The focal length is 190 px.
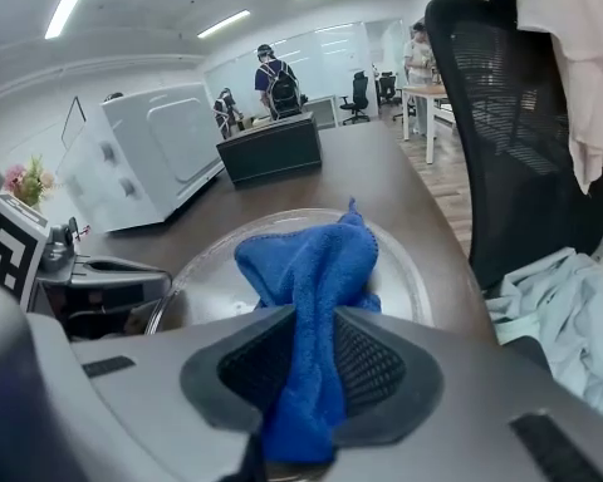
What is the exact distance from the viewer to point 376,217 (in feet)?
0.680

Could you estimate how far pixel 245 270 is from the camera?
0.143 m

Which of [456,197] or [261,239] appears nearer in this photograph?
[261,239]

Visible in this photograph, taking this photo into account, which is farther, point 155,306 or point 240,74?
point 240,74

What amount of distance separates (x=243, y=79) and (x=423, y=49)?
4019 mm

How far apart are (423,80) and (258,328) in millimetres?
3120

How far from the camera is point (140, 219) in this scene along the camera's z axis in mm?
337

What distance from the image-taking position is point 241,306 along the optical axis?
16.8 cm

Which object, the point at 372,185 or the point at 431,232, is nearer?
the point at 431,232

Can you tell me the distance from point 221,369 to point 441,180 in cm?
201.2

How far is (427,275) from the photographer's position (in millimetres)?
138

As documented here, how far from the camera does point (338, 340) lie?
0.103 meters

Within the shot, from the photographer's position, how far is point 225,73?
3.447 meters

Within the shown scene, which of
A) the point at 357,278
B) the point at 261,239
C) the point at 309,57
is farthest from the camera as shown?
the point at 309,57

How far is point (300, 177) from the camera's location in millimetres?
338

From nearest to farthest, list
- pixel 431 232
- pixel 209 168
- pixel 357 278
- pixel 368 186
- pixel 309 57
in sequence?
pixel 357 278 < pixel 431 232 < pixel 368 186 < pixel 209 168 < pixel 309 57

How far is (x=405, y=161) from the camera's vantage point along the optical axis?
287mm

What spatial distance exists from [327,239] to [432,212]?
0.490ft

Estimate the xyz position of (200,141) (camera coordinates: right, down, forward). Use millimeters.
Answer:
(-255, -238, 399)

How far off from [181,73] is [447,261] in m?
5.899

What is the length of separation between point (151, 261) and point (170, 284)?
0.119 m

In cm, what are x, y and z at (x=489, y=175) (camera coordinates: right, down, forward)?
(25.8, -8.2, 17.9)

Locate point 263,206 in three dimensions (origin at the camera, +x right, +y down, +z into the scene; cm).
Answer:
(-6.2, -5.4, 29.7)
